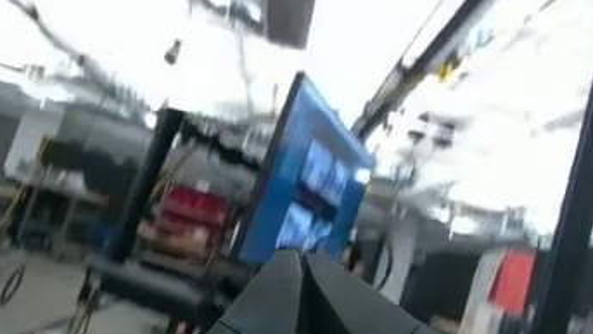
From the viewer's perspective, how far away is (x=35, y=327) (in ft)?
12.258

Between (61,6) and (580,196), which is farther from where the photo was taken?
(61,6)

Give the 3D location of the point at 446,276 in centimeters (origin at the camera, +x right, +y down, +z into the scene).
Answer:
(108.7, 79.8, 417.3)

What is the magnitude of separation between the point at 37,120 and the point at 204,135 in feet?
13.857

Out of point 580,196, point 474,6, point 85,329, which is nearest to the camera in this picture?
point 580,196

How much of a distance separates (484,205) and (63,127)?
12.334 feet

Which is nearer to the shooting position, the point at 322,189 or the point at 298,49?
the point at 322,189

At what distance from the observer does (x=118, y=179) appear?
5.098 m

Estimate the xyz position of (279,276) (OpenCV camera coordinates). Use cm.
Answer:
(-0.3, 1.8, 9.2)

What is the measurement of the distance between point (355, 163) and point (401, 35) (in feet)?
8.630

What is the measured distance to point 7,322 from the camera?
3620 mm

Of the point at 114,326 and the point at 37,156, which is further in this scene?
the point at 37,156

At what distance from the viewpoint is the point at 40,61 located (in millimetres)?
4934

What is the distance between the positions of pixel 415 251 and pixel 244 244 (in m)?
3.913

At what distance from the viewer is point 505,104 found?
4449 mm

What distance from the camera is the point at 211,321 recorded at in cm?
106.0

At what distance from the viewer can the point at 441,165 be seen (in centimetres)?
484.1

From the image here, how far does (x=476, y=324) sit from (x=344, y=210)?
1.984 m

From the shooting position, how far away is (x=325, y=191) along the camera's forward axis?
1425 mm

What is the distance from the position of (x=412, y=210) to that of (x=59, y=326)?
297.2cm

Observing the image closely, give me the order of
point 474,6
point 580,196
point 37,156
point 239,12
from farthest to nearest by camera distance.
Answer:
point 37,156 > point 239,12 > point 474,6 > point 580,196

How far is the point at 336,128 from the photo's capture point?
1386mm

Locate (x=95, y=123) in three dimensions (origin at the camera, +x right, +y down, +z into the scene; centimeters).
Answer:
(-187.5, -40.2, 509.5)
